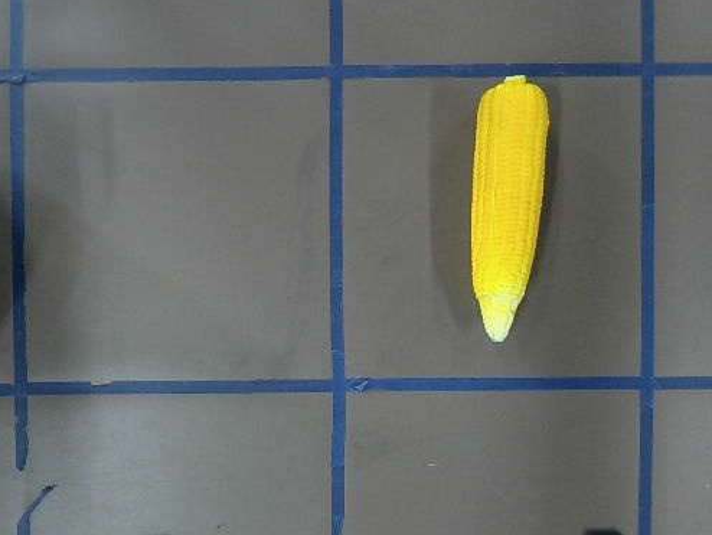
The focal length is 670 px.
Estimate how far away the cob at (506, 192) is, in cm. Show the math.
Real size ≈ 18.7 cm
Edge pixels: (494, 341), (516, 76)
Size in pixels = √((516 − 494)² + (341 − 76)²) = 266 px
Depth = focal length × real size ÷ size in pixels = 670 × 18.7 ÷ 266 = 47.1 cm
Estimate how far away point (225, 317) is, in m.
0.514
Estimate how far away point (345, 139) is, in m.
0.508
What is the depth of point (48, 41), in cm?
50.5
